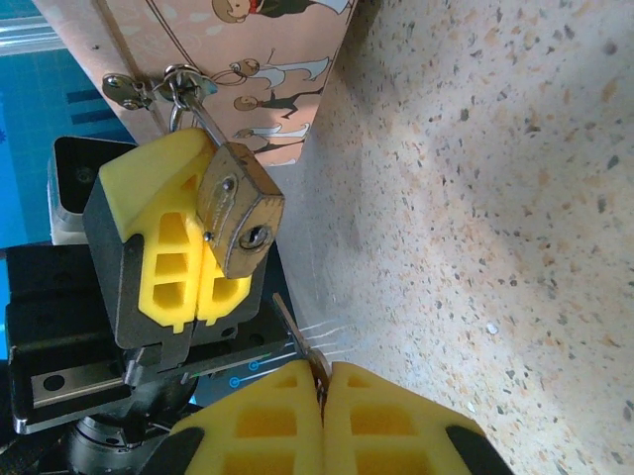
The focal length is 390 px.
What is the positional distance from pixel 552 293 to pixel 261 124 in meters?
0.14

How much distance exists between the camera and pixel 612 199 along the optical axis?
7.0 centimetres

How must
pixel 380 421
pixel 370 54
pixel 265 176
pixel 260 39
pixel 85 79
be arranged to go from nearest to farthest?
pixel 380 421
pixel 265 176
pixel 260 39
pixel 370 54
pixel 85 79

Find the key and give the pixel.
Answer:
(294, 336)

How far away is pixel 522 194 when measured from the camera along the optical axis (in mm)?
91

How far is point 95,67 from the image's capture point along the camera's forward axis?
12.1cm

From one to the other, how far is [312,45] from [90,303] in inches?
4.98

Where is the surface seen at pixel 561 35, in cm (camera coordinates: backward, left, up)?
(-7.2, -4.6, 3.9)

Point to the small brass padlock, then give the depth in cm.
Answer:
(238, 211), 10.4 cm

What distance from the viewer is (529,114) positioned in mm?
84

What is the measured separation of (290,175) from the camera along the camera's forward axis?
382mm

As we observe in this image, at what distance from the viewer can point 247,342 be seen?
6.41 inches

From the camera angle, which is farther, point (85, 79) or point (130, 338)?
point (85, 79)

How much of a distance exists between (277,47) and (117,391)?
0.442ft

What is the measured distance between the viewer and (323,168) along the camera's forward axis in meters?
0.26

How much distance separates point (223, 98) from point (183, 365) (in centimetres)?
10.4

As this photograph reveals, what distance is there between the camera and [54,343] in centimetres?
13.3

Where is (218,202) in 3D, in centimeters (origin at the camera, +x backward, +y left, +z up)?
(-11.1, 2.9, 1.1)

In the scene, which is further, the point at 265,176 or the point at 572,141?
the point at 265,176
